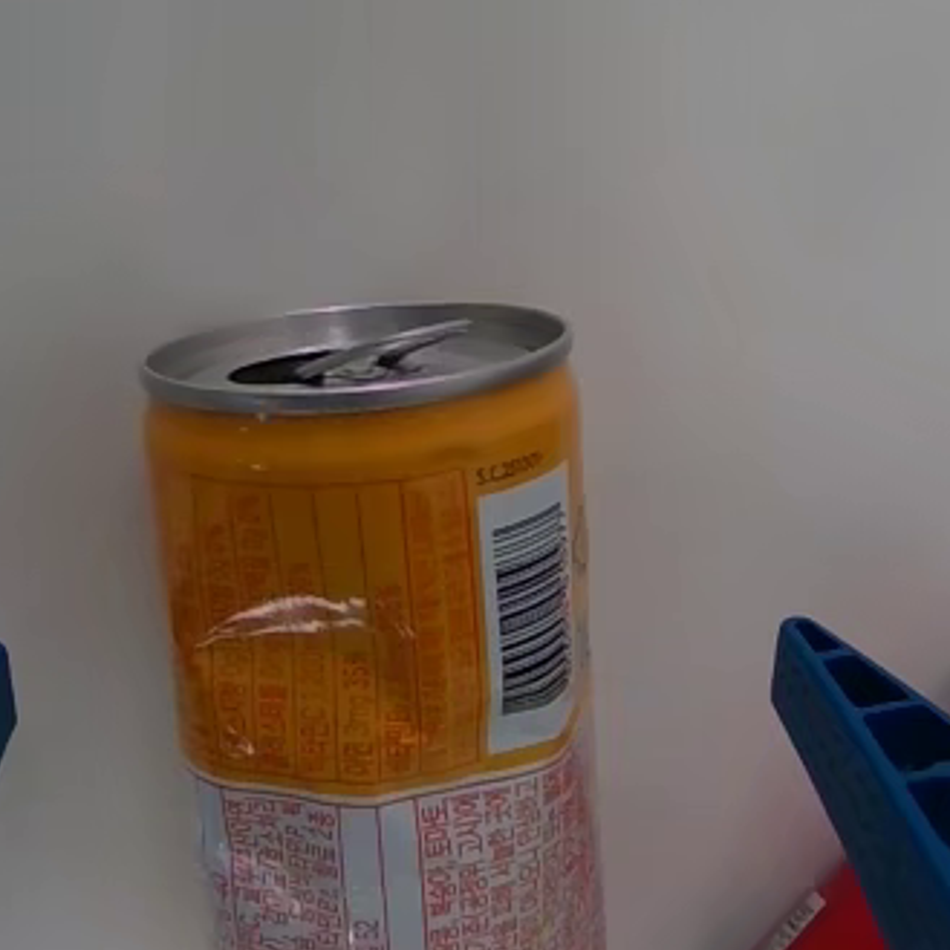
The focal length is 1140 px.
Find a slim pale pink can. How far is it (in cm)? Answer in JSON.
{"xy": [397, 766], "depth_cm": 12.0}
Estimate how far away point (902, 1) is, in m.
0.18
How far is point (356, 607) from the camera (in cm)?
11.7
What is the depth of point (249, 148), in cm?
15.9
